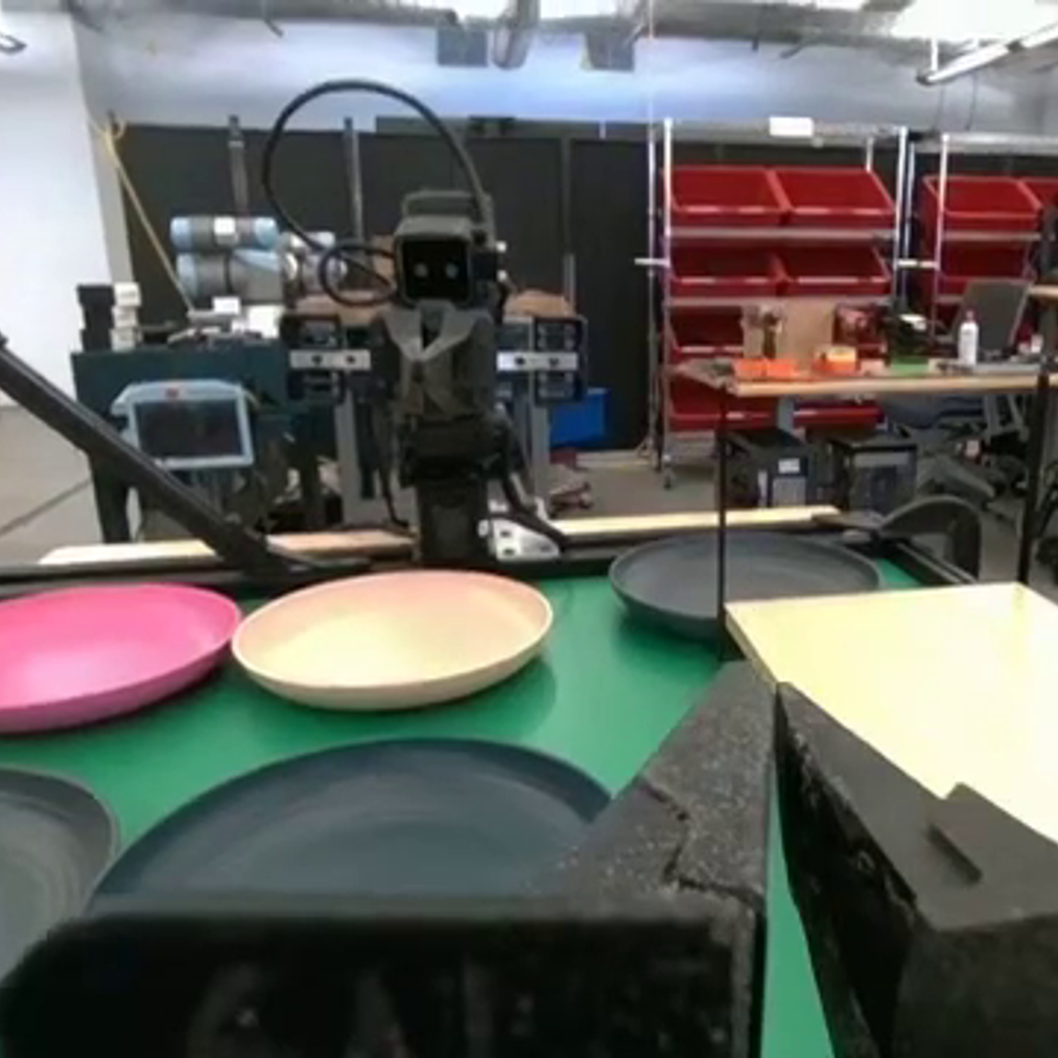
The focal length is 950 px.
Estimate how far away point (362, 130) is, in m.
3.774
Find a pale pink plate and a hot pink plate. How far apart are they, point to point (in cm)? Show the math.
Pale pink plate: pixel (395, 642), depth: about 60.2 cm
Hot pink plate: pixel (42, 662), depth: about 57.3 cm
Difference across the image: about 20.7 cm
Depth difference = 60.2 - 57.3 = 2.9 cm
Distance = sqrt(difference across the image^2 + depth difference^2) = sqrt(20.7^2 + 2.9^2) = 20.9 cm
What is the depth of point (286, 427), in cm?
267.2
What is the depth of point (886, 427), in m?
3.467
